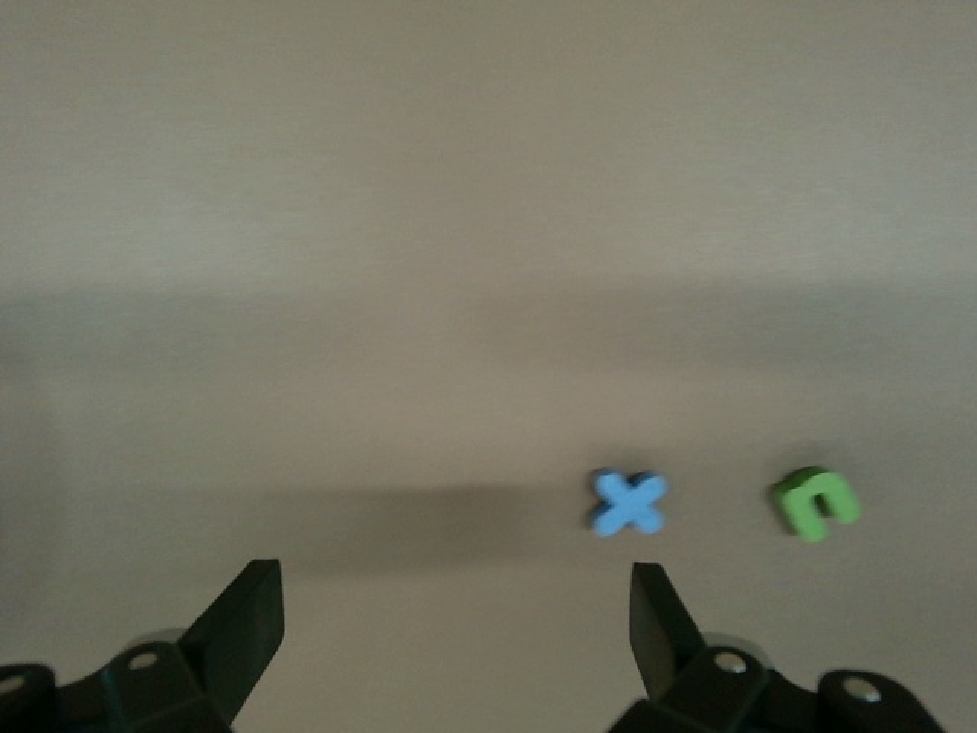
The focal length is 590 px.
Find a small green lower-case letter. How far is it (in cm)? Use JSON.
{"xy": [812, 495], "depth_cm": 22.0}
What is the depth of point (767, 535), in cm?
23.0
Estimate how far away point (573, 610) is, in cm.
23.3
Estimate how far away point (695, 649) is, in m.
0.113
